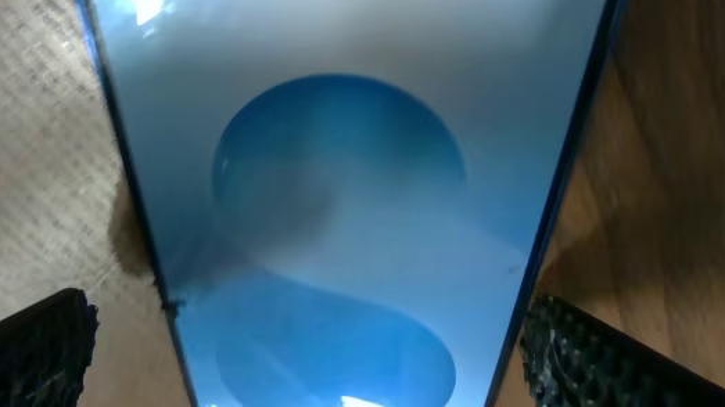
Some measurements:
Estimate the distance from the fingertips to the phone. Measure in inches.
2.2 in.
